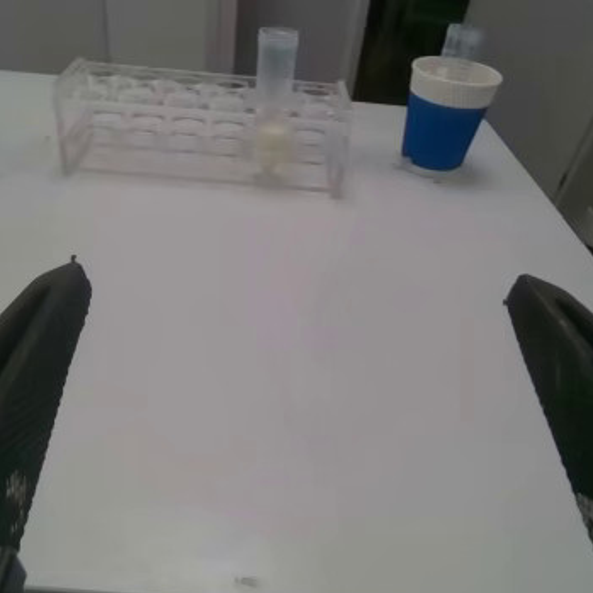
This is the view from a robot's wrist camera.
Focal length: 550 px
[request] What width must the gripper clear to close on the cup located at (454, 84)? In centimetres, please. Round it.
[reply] It measures about 6 cm.
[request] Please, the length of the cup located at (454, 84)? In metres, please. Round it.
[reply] close to 0.10 m
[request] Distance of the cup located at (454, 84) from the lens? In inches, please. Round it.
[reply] The cup located at (454, 84) sits about 18 in away.
